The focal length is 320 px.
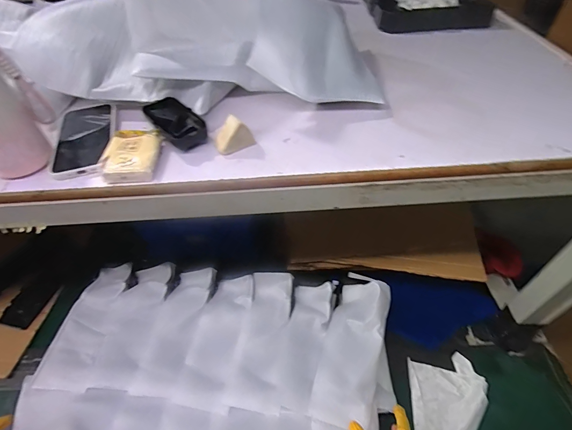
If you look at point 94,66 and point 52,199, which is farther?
point 94,66

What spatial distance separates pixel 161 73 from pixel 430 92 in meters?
0.39

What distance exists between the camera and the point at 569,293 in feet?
1.72

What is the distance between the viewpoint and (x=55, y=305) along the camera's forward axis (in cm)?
79.9

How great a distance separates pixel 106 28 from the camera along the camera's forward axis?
499mm

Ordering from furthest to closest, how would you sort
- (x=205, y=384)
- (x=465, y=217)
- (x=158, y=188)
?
(x=465, y=217) → (x=205, y=384) → (x=158, y=188)

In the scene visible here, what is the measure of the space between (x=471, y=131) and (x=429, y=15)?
35.6cm

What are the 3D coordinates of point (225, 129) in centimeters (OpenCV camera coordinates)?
(-7.5, -10.6, 40.3)

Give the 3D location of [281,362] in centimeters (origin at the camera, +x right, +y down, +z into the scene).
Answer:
(-0.8, 26.1, 56.8)

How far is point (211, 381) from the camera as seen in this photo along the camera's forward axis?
549 mm

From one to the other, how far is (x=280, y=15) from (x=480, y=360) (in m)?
0.73

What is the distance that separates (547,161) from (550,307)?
1.098 feet

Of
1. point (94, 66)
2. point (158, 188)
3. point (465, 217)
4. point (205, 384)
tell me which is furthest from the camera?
point (465, 217)

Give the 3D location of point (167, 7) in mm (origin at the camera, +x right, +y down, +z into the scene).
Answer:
(-162, -284, 447)

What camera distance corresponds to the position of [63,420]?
0.50 m

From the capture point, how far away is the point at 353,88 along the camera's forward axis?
452mm

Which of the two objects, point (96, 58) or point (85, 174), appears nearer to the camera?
point (85, 174)

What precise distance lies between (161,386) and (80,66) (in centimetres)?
51.7

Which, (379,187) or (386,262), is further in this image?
(386,262)

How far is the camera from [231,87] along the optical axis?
49.3cm

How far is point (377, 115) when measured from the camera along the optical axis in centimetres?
45.0

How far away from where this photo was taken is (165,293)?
0.65m

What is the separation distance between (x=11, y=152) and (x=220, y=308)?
1.333ft
